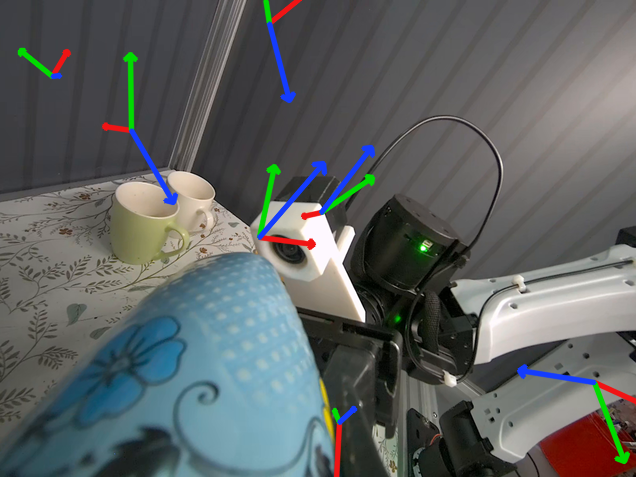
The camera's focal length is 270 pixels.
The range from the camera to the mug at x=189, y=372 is 5.9 cm.
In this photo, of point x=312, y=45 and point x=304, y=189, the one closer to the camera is point x=304, y=189.
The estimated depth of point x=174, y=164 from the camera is 71.7 cm.
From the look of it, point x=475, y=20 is 46.4 cm from the camera.
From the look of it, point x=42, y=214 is 41.6 cm from the camera.
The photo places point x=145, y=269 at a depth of 44.0 cm.
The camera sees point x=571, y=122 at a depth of 46.8 cm.
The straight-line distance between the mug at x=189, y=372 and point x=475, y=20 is 63.8 cm.
